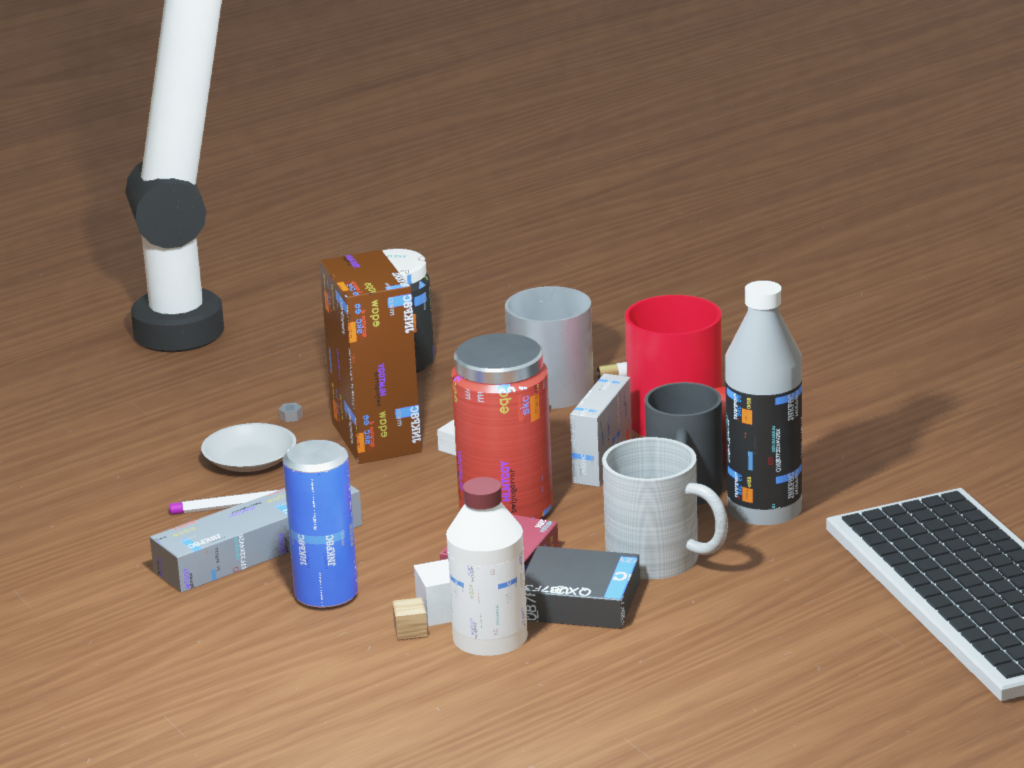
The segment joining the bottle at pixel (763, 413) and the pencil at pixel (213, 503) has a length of 0.49 m.
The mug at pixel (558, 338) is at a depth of 2.63 m.
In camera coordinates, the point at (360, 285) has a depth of 2.53 m.
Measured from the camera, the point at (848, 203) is 3.08 m away.
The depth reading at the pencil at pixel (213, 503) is 2.51 m.
